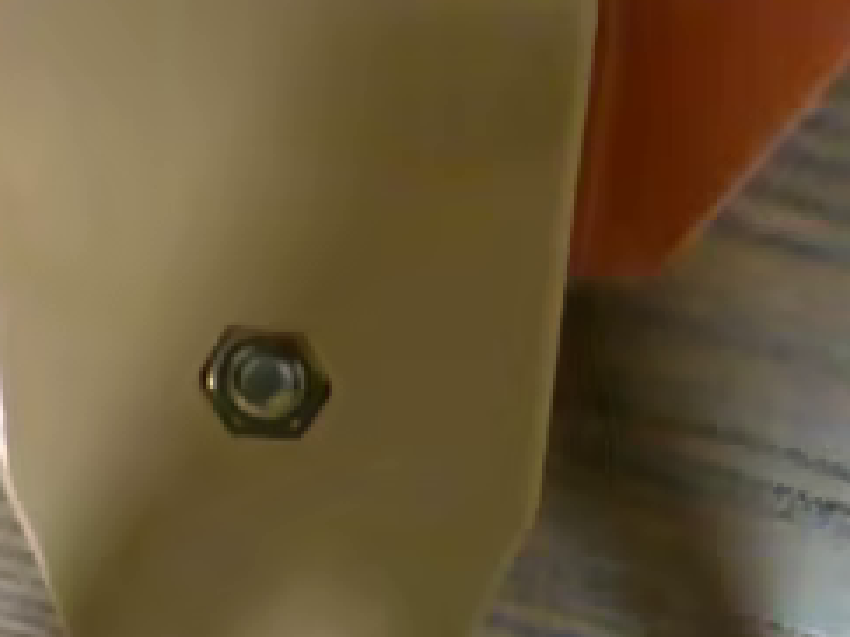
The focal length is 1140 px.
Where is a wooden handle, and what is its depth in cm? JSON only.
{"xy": [278, 120], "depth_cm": 6.1}
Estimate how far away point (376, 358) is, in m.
0.066
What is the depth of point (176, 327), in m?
0.066
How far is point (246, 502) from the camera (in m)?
0.071
